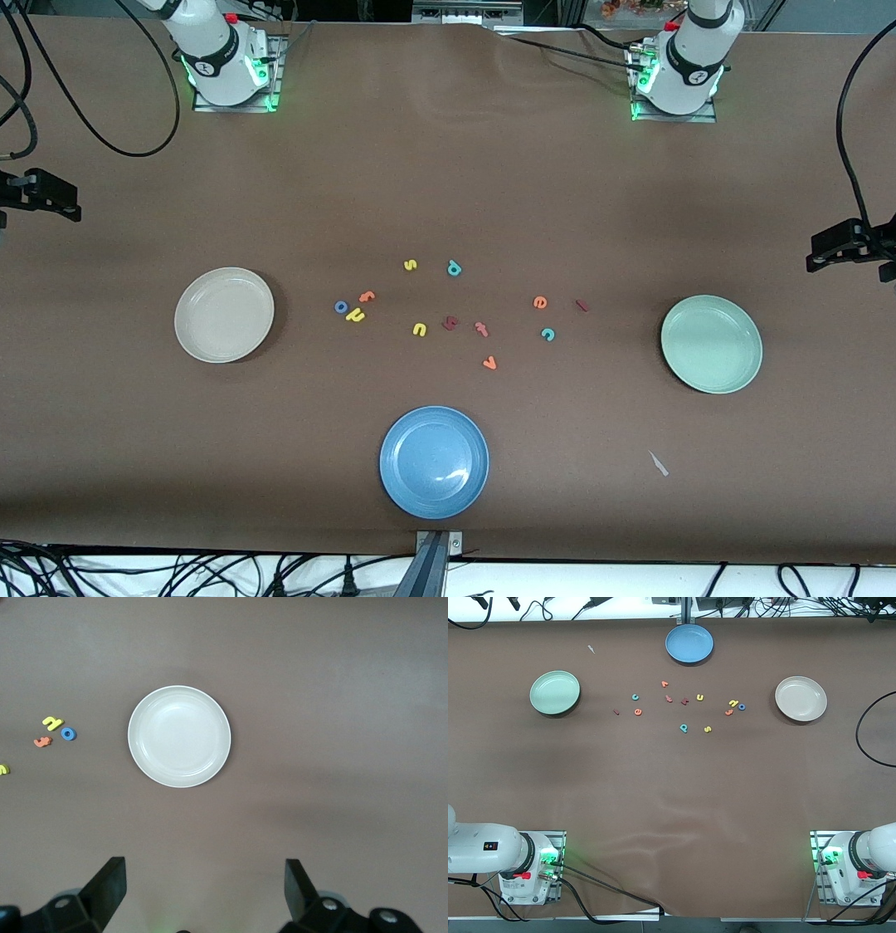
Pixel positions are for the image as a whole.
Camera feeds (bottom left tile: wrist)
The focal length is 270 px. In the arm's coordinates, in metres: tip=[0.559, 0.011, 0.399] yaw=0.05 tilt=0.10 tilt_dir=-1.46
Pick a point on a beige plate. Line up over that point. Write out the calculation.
Beige plate: at (180, 737)
Where the gripper would land: (217, 754)
Error right in the picture: about -0.073 m
Error up in the picture: about 0.036 m
Picture right, in the arm's axes = (cos(yaw), sin(yaw)) = (cos(0.05), sin(0.05)) = (0.999, 0.050)
Picture up, in the arm's axes = (-sin(yaw), cos(yaw)) = (-0.050, 0.999)
Move = error right * picture right + error up * picture up = -0.073 * (0.999, 0.050) + 0.036 * (-0.050, 0.999) = (-0.075, 0.032) m
New position = tip + move = (0.559, 0.011) + (-0.075, 0.032) = (0.484, 0.043) m
Length of the move = sqrt((-0.075)^2 + 0.032^2) = 0.082 m
Already lined up (within 0.02 m)? 0.082 >= 0.02, so no
